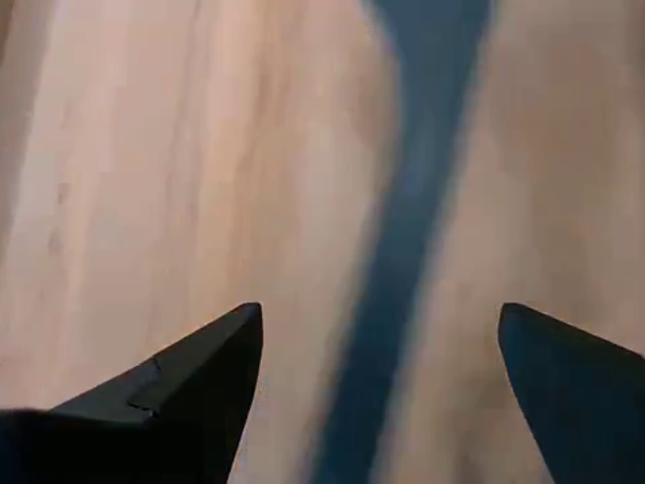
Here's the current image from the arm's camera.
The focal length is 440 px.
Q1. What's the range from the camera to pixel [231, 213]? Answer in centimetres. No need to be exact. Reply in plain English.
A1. In camera coordinates, pixel [231, 213] has a depth of 17 centimetres.

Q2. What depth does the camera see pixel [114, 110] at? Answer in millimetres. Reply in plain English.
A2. Pixel [114, 110] has a depth from the camera of 179 millimetres.

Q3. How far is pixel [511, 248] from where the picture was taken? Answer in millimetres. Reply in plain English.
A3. The z-distance from the camera to pixel [511, 248] is 162 millimetres.

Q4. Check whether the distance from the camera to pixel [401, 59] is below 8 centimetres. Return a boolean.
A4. False

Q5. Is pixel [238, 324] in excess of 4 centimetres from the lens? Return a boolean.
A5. True

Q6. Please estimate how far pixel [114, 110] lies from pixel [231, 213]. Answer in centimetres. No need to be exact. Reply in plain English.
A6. Measured point to point, pixel [114, 110] and pixel [231, 213] are 7 centimetres apart.

